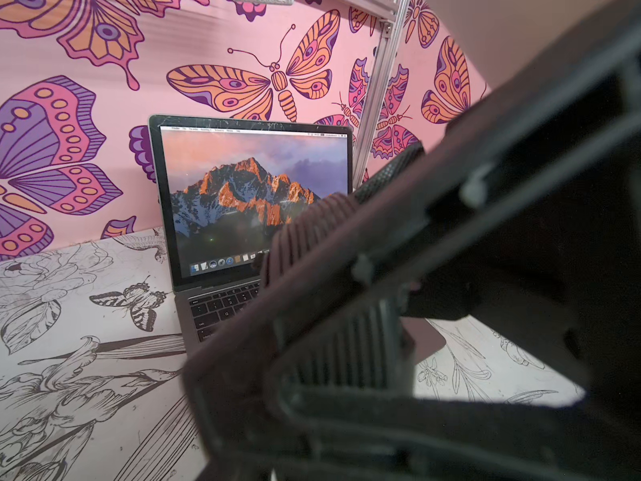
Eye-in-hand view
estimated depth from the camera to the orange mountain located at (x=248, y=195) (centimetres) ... 37.4
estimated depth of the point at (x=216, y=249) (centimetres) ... 36.3
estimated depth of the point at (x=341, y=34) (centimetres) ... 57.7
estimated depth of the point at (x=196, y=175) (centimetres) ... 33.3
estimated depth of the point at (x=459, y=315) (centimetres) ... 11.2
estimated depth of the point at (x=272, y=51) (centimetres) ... 50.0
